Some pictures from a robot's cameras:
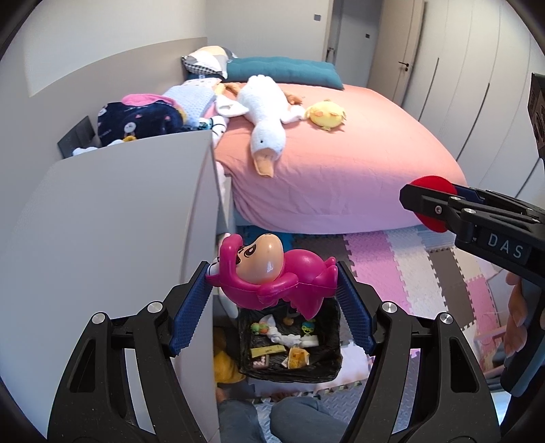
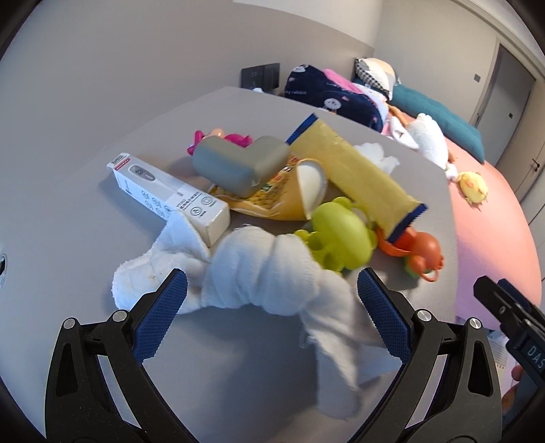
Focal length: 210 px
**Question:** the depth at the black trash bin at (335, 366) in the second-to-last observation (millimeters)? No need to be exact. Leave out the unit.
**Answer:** 538

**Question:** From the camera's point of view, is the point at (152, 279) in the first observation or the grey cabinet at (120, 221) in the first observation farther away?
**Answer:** grey cabinet at (120, 221) in the first observation

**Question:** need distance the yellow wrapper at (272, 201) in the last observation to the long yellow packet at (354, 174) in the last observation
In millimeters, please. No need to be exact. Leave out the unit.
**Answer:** 75

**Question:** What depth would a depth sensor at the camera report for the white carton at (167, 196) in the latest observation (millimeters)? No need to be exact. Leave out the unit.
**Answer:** 152

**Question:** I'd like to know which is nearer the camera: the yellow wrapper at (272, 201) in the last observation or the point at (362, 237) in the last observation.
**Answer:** point at (362, 237) in the last observation

